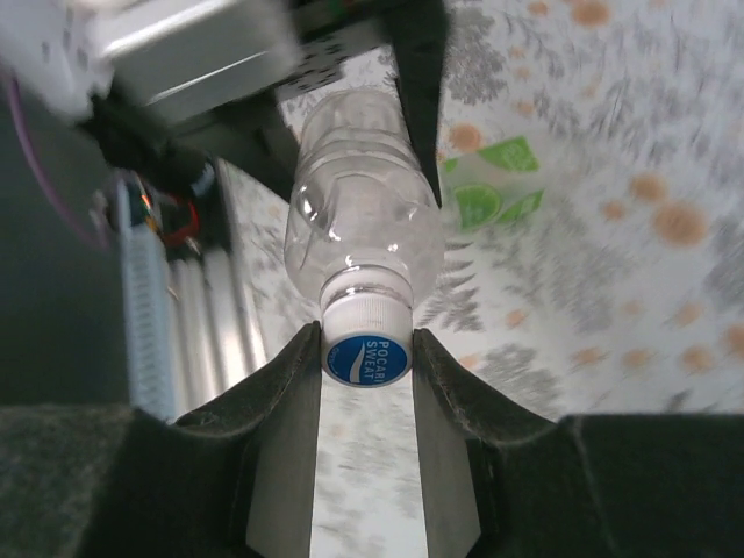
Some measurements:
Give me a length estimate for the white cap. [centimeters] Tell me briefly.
The actual length of the white cap is close to 3.9 centimeters.
